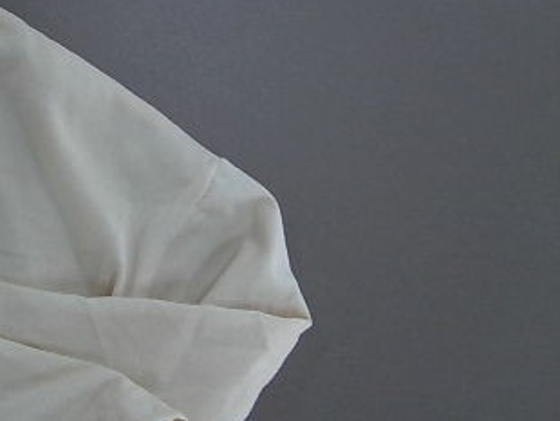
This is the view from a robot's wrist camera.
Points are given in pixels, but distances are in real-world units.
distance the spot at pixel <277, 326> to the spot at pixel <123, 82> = 10.9 cm
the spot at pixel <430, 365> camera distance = 34.5 cm
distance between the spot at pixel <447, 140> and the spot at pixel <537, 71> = 6.3 cm
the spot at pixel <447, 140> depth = 36.9 cm
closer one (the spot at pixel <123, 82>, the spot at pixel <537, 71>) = the spot at pixel <123, 82>
